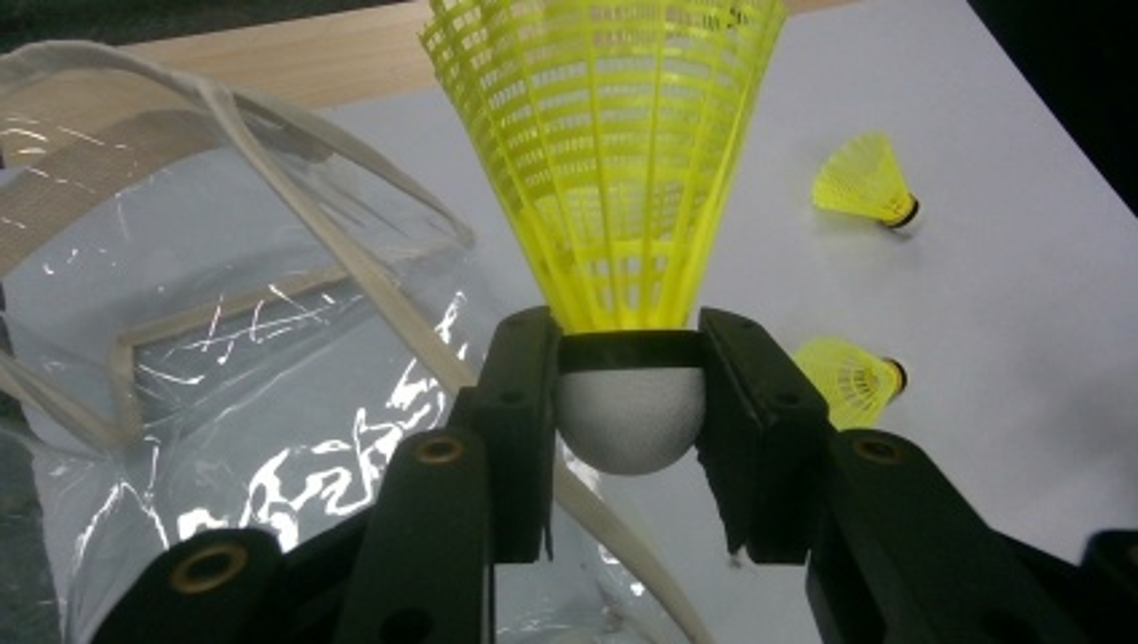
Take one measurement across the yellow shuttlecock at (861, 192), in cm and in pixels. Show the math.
Real size ≈ 6.1 cm
Edges: (840, 147), (873, 218)
Size in the image = √((873 − 840)² + (218 − 147)²) = 78 px
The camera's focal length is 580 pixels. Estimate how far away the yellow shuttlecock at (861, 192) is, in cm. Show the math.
Depth = focal length × real size ÷ size in the image = 580 × 6.1 ÷ 78 = 45.4 cm
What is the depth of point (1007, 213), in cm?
48.0
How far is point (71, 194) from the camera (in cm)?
24.0
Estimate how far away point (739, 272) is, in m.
0.412
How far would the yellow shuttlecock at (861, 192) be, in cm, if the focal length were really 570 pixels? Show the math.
Depth = focal length × real size ÷ size in the image = 570 × 6.1 ÷ 78 = 44.6 cm
